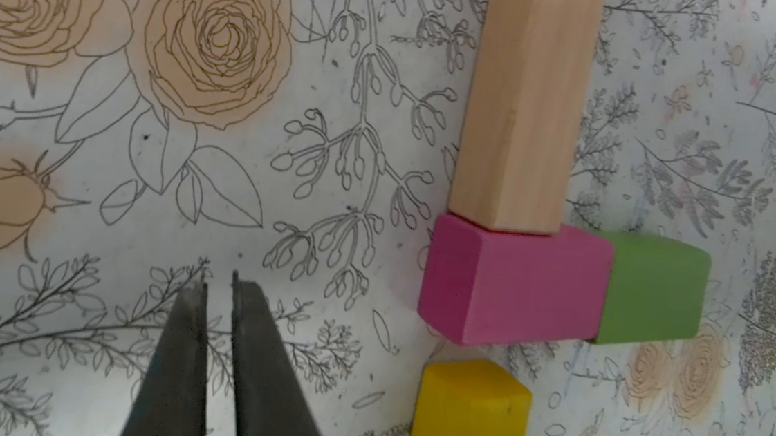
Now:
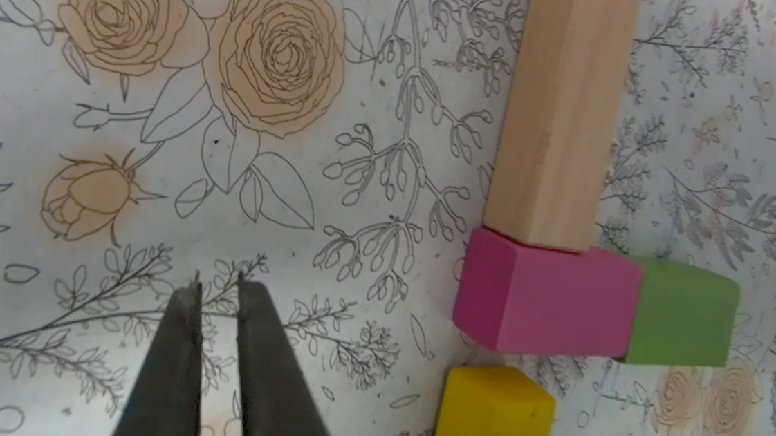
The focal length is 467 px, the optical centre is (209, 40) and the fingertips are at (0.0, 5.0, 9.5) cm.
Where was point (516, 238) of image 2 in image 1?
[483, 223]
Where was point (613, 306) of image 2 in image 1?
[584, 286]
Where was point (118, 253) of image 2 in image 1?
[35, 269]
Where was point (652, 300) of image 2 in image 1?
[623, 276]
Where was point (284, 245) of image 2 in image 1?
[229, 246]
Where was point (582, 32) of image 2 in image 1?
[549, 0]
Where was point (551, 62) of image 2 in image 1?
[517, 35]
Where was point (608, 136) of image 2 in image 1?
[577, 110]
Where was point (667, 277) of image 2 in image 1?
[638, 252]
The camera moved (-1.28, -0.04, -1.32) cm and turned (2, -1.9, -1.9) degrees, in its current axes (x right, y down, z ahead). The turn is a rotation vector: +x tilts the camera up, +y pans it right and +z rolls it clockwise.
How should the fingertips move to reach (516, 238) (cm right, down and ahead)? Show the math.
Match in image 1: (483, 223)
Lens distortion: small, but non-square pixels can throw off triangulation
Depth by eye ≈ 13.3 cm
Right of the camera ≈ 8.8 cm
Down from the camera ≈ 5.3 cm
Offset = (right, down, depth) - fingertips = (8.8, 5.3, 13.3) - (0.0, 5.0, 9.5) = (8.8, 0.3, 3.8) cm
Is that point where the fingertips would close? no
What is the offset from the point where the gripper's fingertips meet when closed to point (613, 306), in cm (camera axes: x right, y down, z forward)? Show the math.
Match in image 1: (584, 286)
Lens distortion: small, but non-square pixels can throw off triangulation
Depth by eye ≈ 14.4 cm
Right of the camera ≈ 12.5 cm
Down from the camera ≈ 7.7 cm
Offset = (right, down, depth) - fingertips = (12.5, 7.7, 14.4) - (0.0, 5.0, 9.5) = (12.5, 2.7, 4.9) cm
Is that point where the fingertips would close? no
